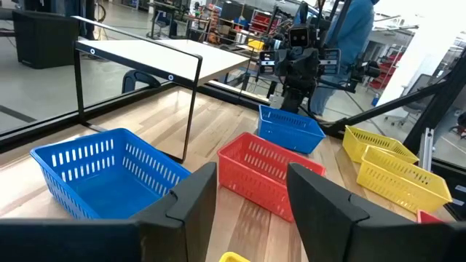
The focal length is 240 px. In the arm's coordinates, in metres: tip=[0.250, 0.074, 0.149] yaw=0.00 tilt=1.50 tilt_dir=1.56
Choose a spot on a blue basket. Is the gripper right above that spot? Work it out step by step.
Blue basket: at (290, 129)
Going straight down, the gripper lands: below the picture
Error right in the picture ≈ 0.144 m
Error up in the picture ≈ 0.393 m
Picture right, in the arm's axes = (cos(yaw), sin(yaw)) = (cos(0.00), sin(0.00)) = (1.000, 0.000)
Picture up, in the arm's axes = (-sin(yaw), cos(yaw)) = (0.000, 1.000)
Move = error right × picture right + error up × picture up = 0.144 × (1.000, 0.000) + 0.393 × (0.000, 1.000) = (0.144, 0.393) m
Target = tip + move = (0.250, 0.074) + (0.144, 0.393) = (0.394, 0.467) m
Distance to move = √(0.144² + 0.393²) = 0.419 m
Lined up (within 0.02 m)? 0.419 ≥ 0.02, so no
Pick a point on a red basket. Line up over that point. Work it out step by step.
Red basket: at (255, 160)
Going straight down, the gripper lands: below the picture
Error right in the picture ≈ 0.065 m
Error up in the picture ≈ 0.286 m
Picture right, in the arm's axes = (cos(yaw), sin(yaw)) = (cos(0.00), sin(0.00)) = (1.000, 0.000)
Picture up, in the arm's axes = (-sin(yaw), cos(yaw)) = (0.000, 1.000)
Move = error right × picture right + error up × picture up = 0.065 × (1.000, 0.000) + 0.286 × (0.000, 1.000) = (0.065, 0.286) m
Target = tip + move = (0.250, 0.074) + (0.065, 0.286) = (0.315, 0.360) m
Distance to move = √(0.065² + 0.286²) = 0.293 m
Lined up before moving (within 0.02 m)? 0.293 ≥ 0.02, so no
